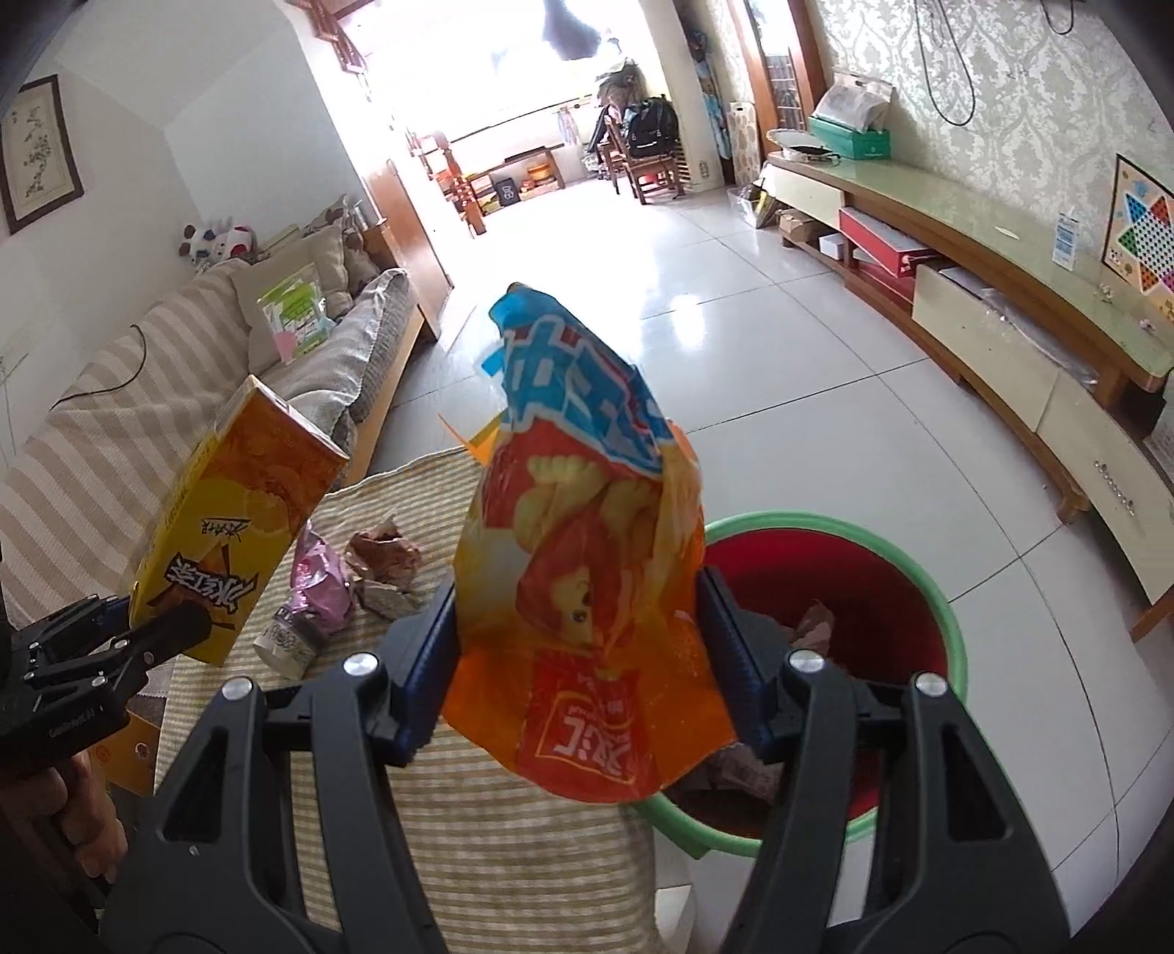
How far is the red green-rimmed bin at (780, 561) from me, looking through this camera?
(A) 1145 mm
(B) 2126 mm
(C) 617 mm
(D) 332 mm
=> D
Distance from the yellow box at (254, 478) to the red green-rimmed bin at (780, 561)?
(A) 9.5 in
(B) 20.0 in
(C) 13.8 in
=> C
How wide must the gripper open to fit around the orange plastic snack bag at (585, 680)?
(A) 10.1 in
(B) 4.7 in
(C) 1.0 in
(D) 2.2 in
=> D
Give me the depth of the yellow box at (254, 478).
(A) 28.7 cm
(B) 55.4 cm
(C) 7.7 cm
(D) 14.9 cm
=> D
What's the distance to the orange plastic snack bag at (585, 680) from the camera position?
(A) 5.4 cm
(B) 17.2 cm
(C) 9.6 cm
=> C
